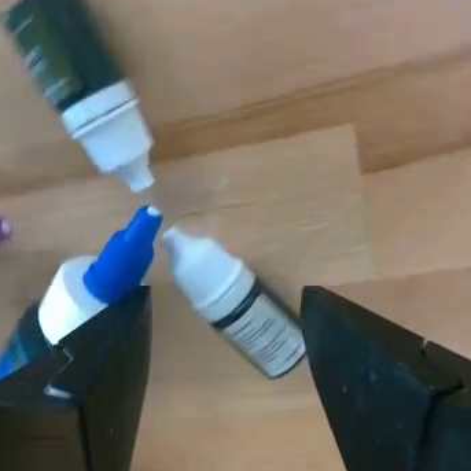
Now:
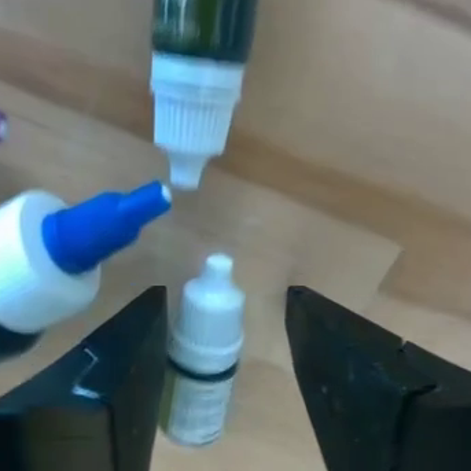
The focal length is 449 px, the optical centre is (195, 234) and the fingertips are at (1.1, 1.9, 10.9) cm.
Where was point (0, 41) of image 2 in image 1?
out of view
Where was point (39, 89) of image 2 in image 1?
[29, 186]
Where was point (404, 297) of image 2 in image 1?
[391, 163]
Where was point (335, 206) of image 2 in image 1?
[277, 129]
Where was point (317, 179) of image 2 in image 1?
[249, 118]
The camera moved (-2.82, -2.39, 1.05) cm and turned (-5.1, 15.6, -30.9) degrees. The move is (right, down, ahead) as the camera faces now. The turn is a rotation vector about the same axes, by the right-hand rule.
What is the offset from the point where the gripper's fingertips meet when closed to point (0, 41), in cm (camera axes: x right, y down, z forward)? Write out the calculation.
Match in image 1: out of view, so can't triangulate
Depth by eye ≈ 9.9 cm
Right of the camera = (x - centre x) * depth / focal length = (0 - 195) * 9.9 / 449 = -4.3 cm
Down from the camera = (y - centre y) * depth / focal length = (41 - 234) * 9.9 / 449 = -4.3 cm
From the fingertips = (right, down, depth) - fingertips = (-4.3, -4.3, 9.9) - (1.1, 1.9, 10.9) = (-5.4, -6.2, -1.0) cm
Would closing now pinch that exact spot? no
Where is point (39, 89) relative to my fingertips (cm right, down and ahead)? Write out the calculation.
Match in image 1: (29, 186)
Lens distortion: small
Without the rotation = (29, 186) rotated by (5.1, -15.6, 30.9) degrees = (-58, 9)
Shift in x = -58 - 39 = -97 px
Pixels from centre = -58 - 195 = -253 px
Depth = (focal length * move right - pixels from centre * move ahead) / shift = (449 * (-2.82) - (-253) * 1.05) / (-97) = (-1266.18 - (-265.65)) / (-97) = -1000.53 / (-97) = 10.3 cm
Right of the camera = (x - centre x) * depth / focal length = (39 - 195) * 10.3 / 449 = -3.6 cm
Down from the camera = (y - centre y) * depth / focal length = (89 - 234) * 10.3 / 449 = -3.3 cm
From the fingertips = (right, down, depth) - fingertips = (-3.6, -3.3, 10.3) - (1.1, 1.9, 10.9) = (-4.7, -5.2, -0.6) cm
Would closing now pinch that exact spot? no
